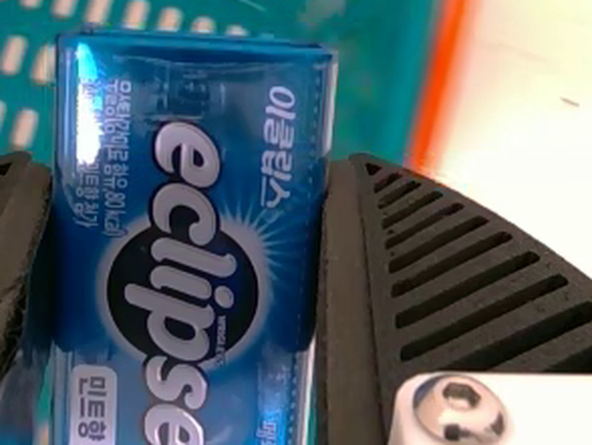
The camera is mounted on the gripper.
| the blue box seen at [186, 331] / the spot at [228, 184] distance | 0.022 m |
| distance between the spot at [156, 329] and the spot at [254, 276] | 0.016 m |
| the spot at [466, 329] to the spot at [264, 81] straight line | 0.042 m |
| 3D dist the spot at [407, 160] to the spot at [117, 427] | 0.114 m |
| the spot at [117, 427] distance from lens | 0.116 m |
